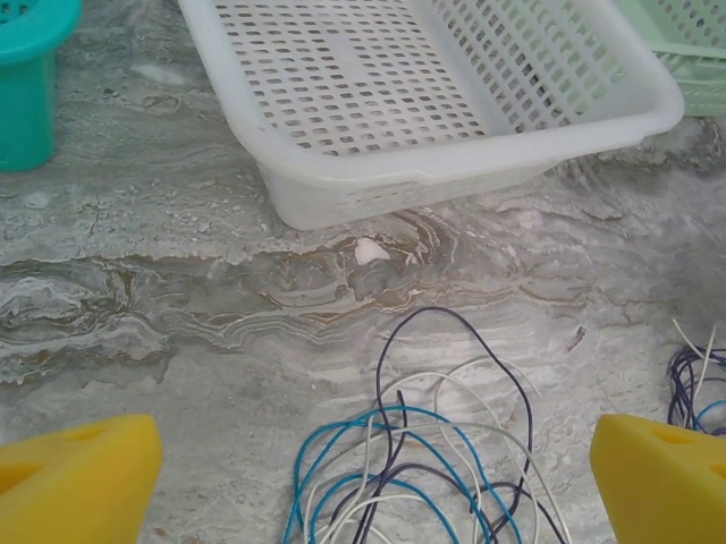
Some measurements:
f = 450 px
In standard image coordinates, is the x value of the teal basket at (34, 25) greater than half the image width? no
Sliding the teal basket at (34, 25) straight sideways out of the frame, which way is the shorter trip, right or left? left
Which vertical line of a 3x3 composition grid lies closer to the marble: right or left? left
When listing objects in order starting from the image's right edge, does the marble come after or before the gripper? after
